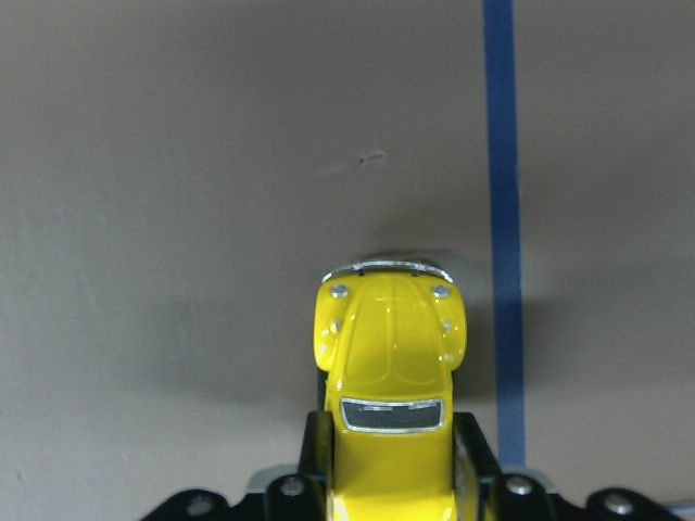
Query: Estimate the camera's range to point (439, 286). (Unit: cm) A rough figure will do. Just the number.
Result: 15
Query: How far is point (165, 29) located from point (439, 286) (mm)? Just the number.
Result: 123
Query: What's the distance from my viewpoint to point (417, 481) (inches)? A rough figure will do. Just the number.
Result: 5
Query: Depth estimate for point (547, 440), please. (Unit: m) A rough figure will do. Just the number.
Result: 0.19
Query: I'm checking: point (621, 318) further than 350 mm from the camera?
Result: No
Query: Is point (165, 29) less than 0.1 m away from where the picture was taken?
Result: No
